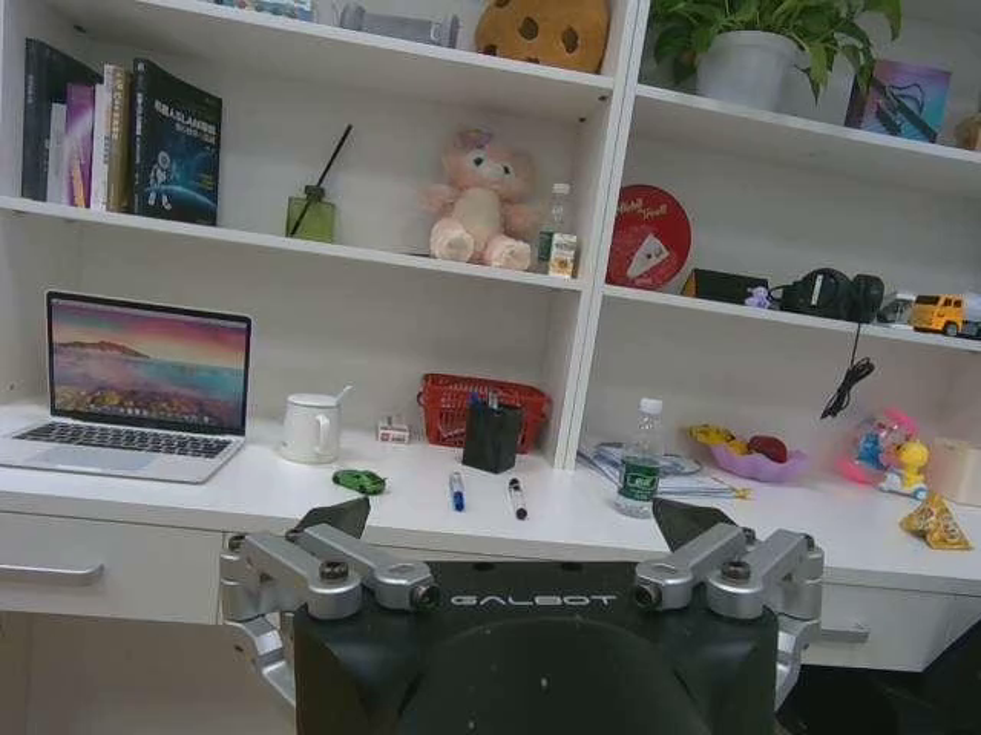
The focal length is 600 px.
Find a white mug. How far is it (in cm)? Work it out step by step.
Location: (311, 427)
Edges: (307, 463), (318, 395)
Span in the image = √((318 − 307)² + (463 − 395)²) = 69 px
Actual span ≈ 10.6 cm
Distance = focal length × actual span / span in the image = 600 × 10.6 / 69 = 92.2 cm
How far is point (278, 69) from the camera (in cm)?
113.3
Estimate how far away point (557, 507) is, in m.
0.90
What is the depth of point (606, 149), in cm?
102.8
